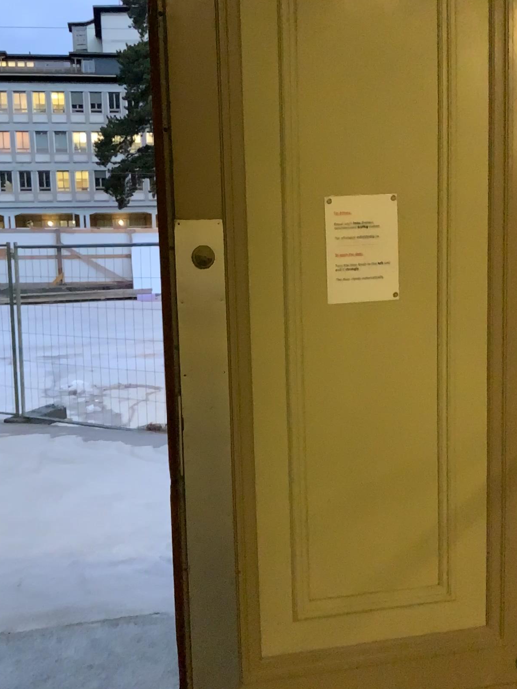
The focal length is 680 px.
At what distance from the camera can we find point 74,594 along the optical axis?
3.04 meters

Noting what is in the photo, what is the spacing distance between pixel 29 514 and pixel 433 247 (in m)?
3.18

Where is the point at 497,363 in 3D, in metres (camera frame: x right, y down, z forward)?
(0.69, 0.05, 2.00)

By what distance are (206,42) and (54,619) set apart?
2.30m

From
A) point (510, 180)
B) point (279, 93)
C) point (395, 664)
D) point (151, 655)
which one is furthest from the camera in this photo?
point (151, 655)

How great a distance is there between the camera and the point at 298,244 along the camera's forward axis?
1847 millimetres

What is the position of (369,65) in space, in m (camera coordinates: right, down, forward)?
(0.30, -0.76, 1.83)

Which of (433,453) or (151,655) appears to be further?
(151,655)

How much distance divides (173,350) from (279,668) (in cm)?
97

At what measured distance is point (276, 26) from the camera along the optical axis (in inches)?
69.5

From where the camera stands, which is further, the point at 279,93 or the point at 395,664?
the point at 395,664

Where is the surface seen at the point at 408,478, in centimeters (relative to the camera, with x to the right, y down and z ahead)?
(44, 39, 201)

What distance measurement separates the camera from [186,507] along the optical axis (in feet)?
6.09

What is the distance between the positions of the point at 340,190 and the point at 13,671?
2.03m

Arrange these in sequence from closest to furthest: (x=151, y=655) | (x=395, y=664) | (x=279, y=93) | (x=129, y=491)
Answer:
(x=279, y=93) → (x=395, y=664) → (x=151, y=655) → (x=129, y=491)

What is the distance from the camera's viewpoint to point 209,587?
6.26ft

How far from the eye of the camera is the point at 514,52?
1892 mm

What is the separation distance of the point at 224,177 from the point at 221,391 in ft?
1.88

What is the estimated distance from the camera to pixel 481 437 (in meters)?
2.03

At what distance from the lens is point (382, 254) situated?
1.91 meters

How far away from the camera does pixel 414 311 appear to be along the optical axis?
1953mm

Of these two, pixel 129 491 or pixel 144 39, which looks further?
pixel 129 491

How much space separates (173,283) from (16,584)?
2.06m
